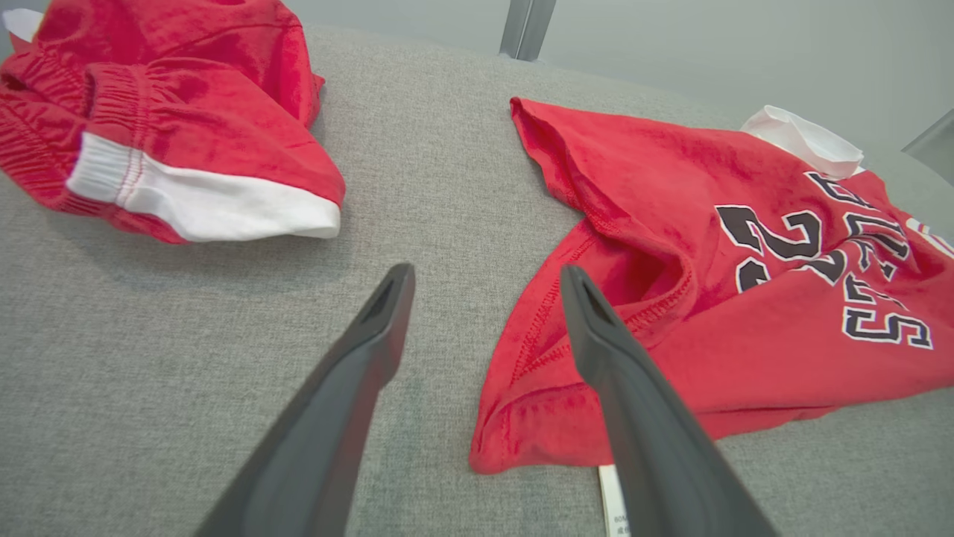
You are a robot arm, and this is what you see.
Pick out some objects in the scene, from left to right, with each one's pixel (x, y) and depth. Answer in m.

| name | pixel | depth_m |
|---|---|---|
| white strip | [199, 205] | 0.138 |
| red jersey | [768, 289] | 0.203 |
| white strip | [828, 153] | 0.314 |

